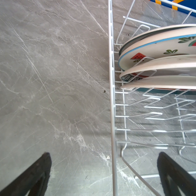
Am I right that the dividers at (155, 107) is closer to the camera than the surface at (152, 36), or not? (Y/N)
N.

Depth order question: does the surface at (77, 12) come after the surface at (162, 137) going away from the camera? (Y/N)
Y.

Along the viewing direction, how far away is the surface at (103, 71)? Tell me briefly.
About 0.278 meters.

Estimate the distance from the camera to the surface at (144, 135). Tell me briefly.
About 0.253 meters.

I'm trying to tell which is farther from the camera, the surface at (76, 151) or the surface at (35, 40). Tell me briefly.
Looks like the surface at (35, 40).

